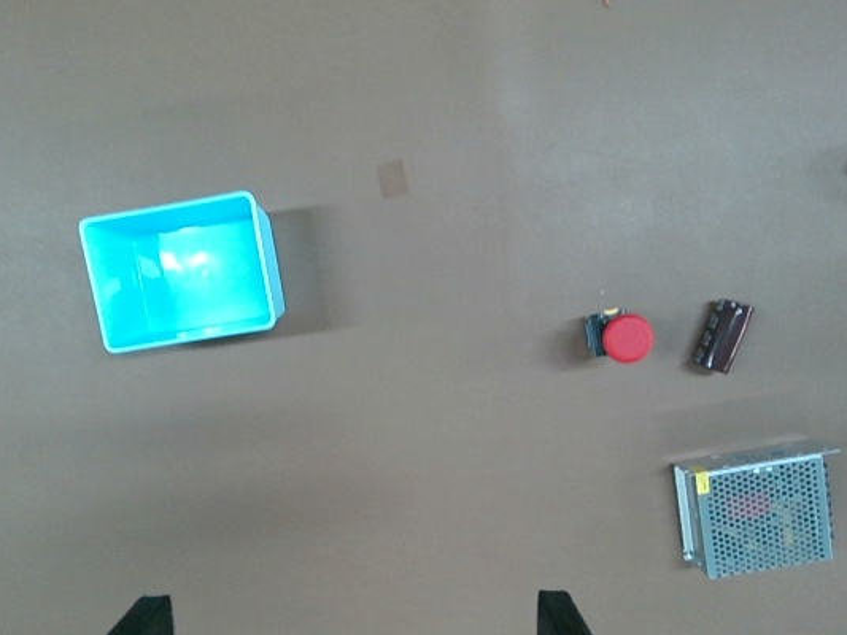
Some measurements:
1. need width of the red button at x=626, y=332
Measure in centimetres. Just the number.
3.9
